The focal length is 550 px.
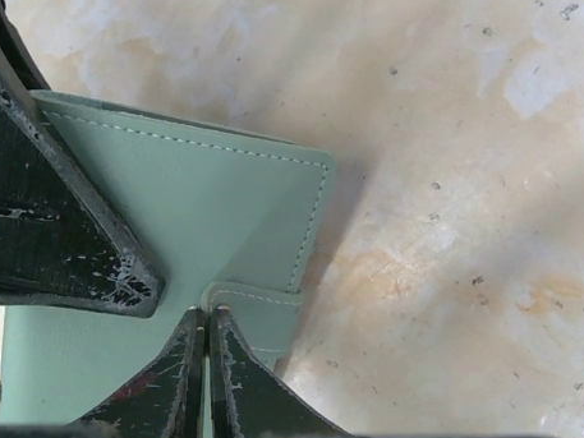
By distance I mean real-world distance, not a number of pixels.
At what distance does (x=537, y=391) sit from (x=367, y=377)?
1.75 inches

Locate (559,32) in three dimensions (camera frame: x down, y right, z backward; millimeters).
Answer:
(-48, 68, -154)

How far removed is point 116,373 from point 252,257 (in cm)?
5.0

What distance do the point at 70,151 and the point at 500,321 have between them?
4.70 inches

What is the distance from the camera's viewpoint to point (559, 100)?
0.501 feet

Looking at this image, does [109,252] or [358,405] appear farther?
[358,405]

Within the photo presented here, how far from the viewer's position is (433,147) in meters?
0.163

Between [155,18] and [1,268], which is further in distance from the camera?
[155,18]

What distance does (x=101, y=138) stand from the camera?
0.417 ft

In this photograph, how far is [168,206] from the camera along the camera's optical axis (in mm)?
138

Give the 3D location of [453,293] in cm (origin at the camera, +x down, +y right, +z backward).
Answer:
(2.1, 4.4, -15.9)

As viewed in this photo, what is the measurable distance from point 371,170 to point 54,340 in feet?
0.338

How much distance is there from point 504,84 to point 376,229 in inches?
2.02

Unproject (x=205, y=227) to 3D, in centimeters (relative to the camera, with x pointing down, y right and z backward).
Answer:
(0.2, -2.3, -14.2)

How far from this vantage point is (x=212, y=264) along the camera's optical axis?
0.146 metres

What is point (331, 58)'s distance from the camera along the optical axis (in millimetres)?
175

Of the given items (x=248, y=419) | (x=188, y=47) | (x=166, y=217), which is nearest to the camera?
(x=248, y=419)

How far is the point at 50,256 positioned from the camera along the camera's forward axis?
126mm

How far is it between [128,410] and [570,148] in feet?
0.420

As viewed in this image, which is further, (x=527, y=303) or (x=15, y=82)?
(x=527, y=303)

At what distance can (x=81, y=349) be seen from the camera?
0.145 m

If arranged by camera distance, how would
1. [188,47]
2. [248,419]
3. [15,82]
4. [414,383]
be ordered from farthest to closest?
[188,47] > [414,383] > [15,82] > [248,419]

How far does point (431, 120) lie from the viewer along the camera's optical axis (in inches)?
6.44
